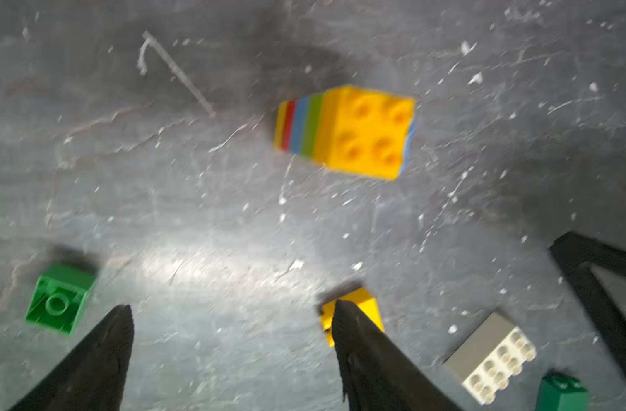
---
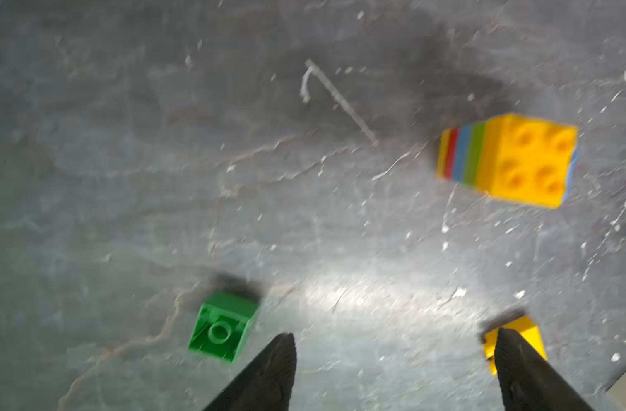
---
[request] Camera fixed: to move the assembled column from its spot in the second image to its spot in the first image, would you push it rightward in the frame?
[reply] no
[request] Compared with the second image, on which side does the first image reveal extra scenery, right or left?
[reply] right
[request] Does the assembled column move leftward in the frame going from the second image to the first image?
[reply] yes
